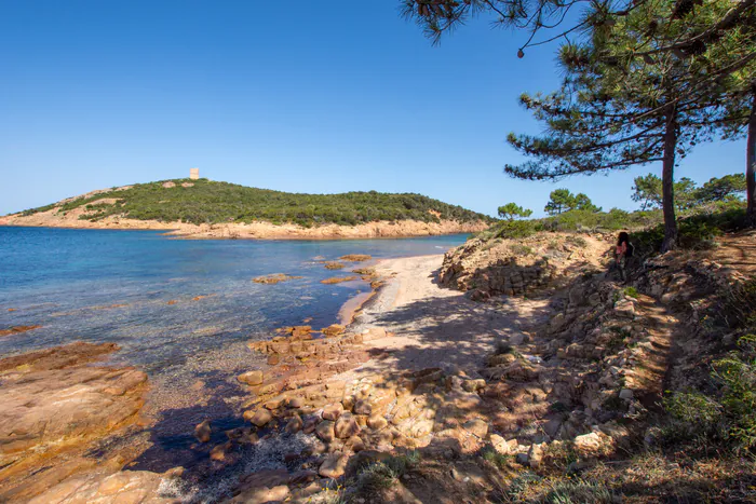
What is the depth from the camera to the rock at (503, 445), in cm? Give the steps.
Edge pixels: (489, 438), (518, 446)
Real size parallel to the image plane ≈ 38.5 cm
Size in pixels = √((518 − 489)² + (446 − 438)²) = 30 px
Focal length ≈ 320 px
Distance = focal length × real size / size in pixels = 320 × 38.5 / 30 = 410.7 cm
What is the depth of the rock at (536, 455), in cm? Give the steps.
Edge pixels: (536, 443), (534, 467)
Real size parallel to the image plane ≈ 27.0 cm
Size in pixels = √((536 − 534)² + (467 − 443)²) = 24 px
Distance = focal length × real size / size in pixels = 320 × 27.0 / 24 = 360.0 cm
